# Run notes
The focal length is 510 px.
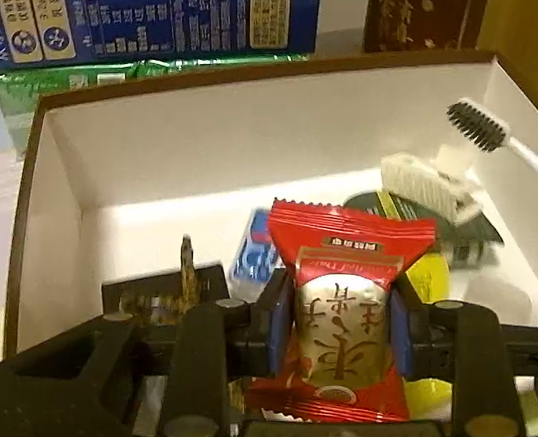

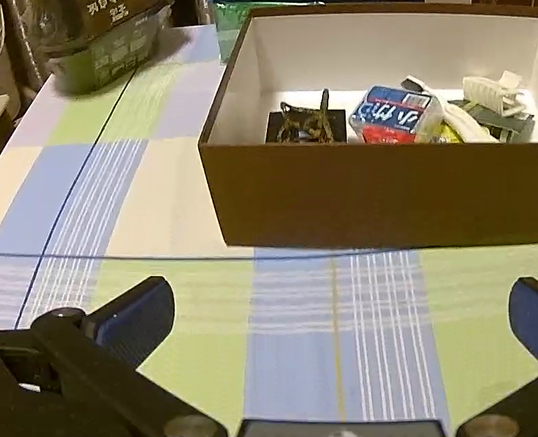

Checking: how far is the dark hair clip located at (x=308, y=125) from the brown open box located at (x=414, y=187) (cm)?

About 14.9 centimeters.

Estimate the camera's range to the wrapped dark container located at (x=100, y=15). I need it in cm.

About 61.4 centimeters.

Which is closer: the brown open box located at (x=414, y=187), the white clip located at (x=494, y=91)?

The brown open box.

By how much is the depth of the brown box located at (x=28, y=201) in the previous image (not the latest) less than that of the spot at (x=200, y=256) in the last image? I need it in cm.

20.6 centimeters.

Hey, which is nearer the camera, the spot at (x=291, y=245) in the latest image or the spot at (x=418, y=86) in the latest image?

The spot at (x=291, y=245) in the latest image.

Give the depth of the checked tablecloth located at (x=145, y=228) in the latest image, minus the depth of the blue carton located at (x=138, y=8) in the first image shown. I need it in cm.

16.9 centimeters.

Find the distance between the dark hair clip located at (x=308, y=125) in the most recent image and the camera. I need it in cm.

About 50.1 centimeters.

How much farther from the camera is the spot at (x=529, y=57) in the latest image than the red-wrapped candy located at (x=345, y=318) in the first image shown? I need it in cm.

41.3 centimeters.

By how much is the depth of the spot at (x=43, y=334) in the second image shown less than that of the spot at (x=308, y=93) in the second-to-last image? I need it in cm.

26.9 centimeters.

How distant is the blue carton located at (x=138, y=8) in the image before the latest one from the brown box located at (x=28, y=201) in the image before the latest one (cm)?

About 16.1 centimeters.

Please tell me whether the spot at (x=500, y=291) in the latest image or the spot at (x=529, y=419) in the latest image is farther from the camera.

The spot at (x=500, y=291) in the latest image.

